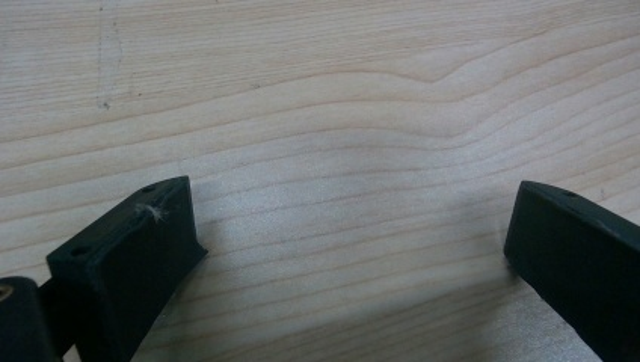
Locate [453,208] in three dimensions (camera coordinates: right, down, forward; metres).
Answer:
(0.042, 0.009, 0.104)

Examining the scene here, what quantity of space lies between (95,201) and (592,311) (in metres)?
0.13

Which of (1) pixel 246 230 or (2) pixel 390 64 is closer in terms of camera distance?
(1) pixel 246 230

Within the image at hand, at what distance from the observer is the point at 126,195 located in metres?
0.11

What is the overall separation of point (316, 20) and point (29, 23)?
123 mm

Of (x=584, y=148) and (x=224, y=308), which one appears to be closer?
(x=224, y=308)

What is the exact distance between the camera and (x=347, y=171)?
0.361ft

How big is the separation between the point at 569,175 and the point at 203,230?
121mm

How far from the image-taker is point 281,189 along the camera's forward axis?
107 mm

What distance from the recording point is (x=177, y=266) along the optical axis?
0.08 m

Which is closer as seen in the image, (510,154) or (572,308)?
(572,308)

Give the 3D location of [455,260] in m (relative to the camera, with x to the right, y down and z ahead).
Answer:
(0.040, 0.023, 0.097)

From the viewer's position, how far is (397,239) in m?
0.10

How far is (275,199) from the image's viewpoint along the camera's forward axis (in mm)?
106

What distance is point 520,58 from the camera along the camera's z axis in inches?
5.16

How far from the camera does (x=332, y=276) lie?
0.313ft

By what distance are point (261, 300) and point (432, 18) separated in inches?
5.20

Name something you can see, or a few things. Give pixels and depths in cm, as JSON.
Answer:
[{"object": "table", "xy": [317, 91], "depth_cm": 12.4}]
